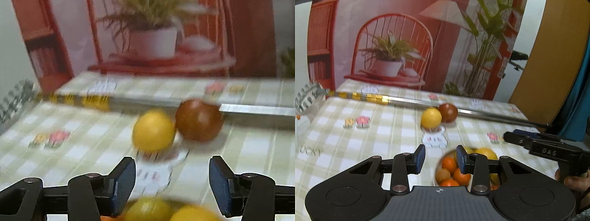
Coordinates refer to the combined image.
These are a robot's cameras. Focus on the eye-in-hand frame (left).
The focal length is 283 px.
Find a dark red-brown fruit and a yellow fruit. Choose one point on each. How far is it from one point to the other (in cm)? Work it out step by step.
Dark red-brown fruit: at (199, 120), depth: about 37.0 cm
Yellow fruit: at (154, 131), depth: about 37.4 cm
Gap across the image: about 6.1 cm
Depth gap = 37.4 - 37.0 = 0.4 cm
Straight-line distance = sqrt(gap across the image^2 + depth gap^2) = sqrt(6.1^2 + 0.4^2) = 6.1 cm
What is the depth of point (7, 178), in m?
0.405
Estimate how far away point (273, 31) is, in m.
0.670
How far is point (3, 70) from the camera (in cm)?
129.9
